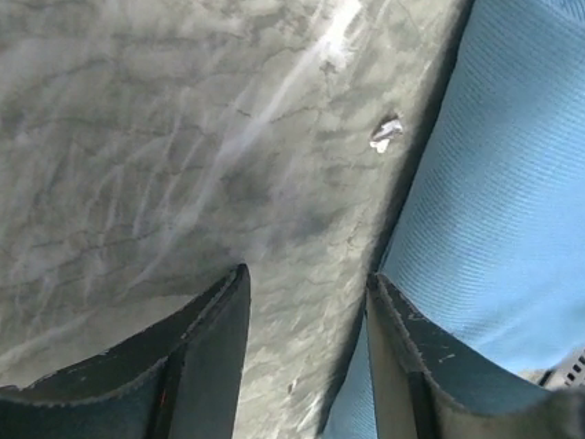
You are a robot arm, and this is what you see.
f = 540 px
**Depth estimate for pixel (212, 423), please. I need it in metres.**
0.107 metres.

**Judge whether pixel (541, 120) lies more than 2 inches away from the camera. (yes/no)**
Yes.

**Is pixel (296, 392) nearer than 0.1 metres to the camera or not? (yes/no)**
No.

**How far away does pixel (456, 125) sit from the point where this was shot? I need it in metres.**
0.154 metres.

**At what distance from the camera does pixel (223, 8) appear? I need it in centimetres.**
10.7 centimetres.

